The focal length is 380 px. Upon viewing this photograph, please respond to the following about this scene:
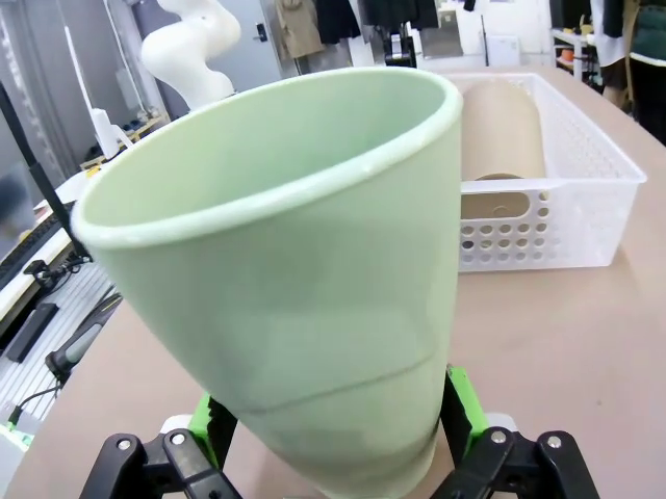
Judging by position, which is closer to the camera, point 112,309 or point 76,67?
point 112,309

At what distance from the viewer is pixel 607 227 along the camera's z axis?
0.635 ft

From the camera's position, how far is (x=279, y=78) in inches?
134.70

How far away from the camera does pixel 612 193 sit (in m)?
0.176

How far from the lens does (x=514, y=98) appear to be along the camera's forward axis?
10.82 inches

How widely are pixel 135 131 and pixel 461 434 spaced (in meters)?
3.167

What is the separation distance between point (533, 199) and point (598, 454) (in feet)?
0.465

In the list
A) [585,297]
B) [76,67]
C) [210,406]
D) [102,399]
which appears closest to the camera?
[210,406]

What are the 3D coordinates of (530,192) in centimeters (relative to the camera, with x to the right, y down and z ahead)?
(10.7, -3.8, 19.0)

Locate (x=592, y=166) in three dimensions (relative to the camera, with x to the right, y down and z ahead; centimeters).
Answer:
(20.0, -7.3, 24.2)

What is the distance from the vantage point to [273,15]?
310.0 centimetres

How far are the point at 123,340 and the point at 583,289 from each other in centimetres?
34.6

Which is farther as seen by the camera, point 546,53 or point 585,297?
point 546,53

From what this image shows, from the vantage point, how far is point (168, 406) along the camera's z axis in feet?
0.699

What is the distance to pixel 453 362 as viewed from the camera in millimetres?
197

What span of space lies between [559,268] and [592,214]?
0.052 metres

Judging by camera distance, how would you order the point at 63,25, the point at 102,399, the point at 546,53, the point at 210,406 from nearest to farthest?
1. the point at 210,406
2. the point at 102,399
3. the point at 63,25
4. the point at 546,53

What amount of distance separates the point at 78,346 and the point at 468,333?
504mm

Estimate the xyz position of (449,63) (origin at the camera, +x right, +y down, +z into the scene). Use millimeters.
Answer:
(1085, -1911, 3222)

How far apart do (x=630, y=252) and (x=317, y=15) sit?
376.2 cm

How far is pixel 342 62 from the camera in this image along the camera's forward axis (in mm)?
3506

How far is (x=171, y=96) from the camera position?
13.342 feet

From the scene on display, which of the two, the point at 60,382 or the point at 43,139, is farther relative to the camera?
the point at 43,139
